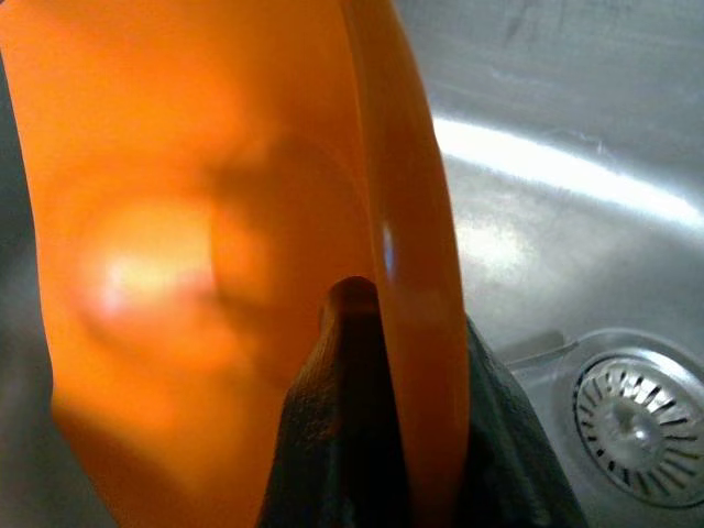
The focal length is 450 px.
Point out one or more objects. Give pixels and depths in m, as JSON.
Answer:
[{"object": "drain", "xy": [638, 424], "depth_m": 0.243}]

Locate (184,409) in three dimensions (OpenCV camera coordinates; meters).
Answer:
(-0.060, 0.054, 0.157)

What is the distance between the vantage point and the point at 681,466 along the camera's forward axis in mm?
233

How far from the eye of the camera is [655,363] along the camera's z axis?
252 millimetres

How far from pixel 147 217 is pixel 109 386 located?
64mm

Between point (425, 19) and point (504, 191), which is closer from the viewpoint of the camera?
point (425, 19)

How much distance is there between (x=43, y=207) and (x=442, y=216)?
155mm

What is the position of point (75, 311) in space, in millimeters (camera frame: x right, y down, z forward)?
(-104, 20, 166)

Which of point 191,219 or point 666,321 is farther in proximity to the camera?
point 666,321

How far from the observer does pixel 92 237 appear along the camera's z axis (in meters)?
0.163

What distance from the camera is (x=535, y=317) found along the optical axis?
267mm

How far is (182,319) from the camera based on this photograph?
0.545 feet

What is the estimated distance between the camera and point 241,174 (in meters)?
0.145

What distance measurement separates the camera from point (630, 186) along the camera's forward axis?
0.942 feet

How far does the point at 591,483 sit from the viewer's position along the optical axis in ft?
0.761

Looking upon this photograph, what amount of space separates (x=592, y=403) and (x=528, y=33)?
0.212 meters

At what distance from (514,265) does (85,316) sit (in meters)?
0.234

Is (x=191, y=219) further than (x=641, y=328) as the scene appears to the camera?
No
